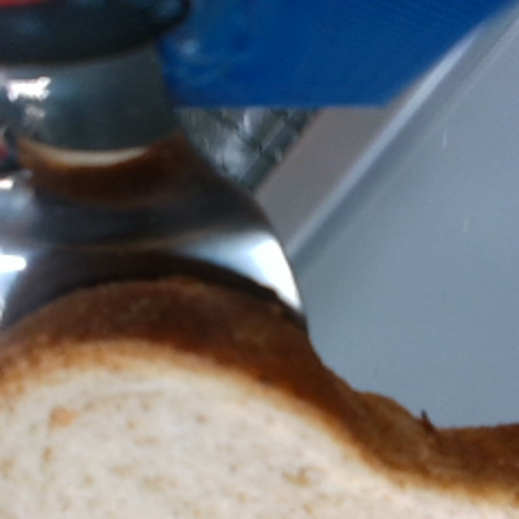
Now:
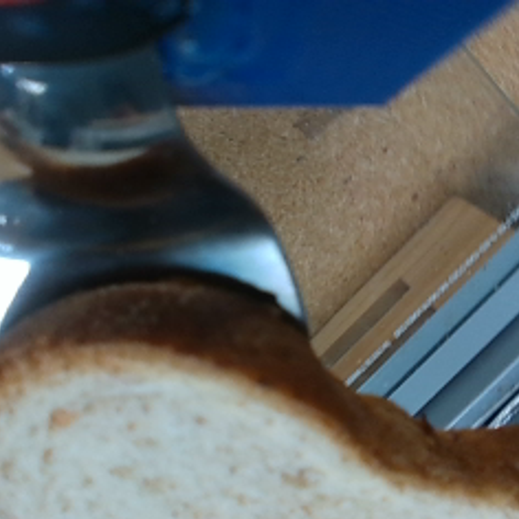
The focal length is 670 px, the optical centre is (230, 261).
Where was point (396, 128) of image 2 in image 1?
out of view
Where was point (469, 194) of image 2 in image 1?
out of view
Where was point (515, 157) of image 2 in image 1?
out of view
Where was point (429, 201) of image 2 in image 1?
out of view
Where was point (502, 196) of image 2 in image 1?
out of view
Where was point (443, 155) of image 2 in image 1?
out of view
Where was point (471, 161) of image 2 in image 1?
out of view
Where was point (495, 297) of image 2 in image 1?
out of view
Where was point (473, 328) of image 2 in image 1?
out of view
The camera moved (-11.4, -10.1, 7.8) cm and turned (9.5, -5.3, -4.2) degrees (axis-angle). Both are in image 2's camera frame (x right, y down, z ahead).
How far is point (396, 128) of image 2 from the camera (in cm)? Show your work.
Same point in image 1: out of view, so can't triangulate
Depth by eye: about 28.3 cm
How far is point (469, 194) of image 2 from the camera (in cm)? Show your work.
Same point in image 1: out of view, so can't triangulate
Depth by eye: about 30.5 cm
